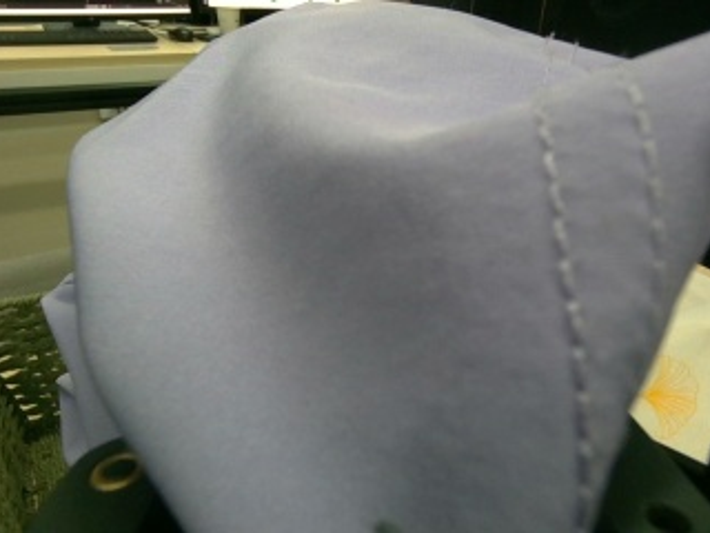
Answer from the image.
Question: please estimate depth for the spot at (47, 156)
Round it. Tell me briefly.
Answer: Approximately 1.17 m.

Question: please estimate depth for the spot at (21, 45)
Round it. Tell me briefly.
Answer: Approximately 1.21 m.

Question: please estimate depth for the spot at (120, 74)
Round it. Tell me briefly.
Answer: Approximately 1.15 m.

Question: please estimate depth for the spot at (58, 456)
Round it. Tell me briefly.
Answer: Approximately 0.33 m.

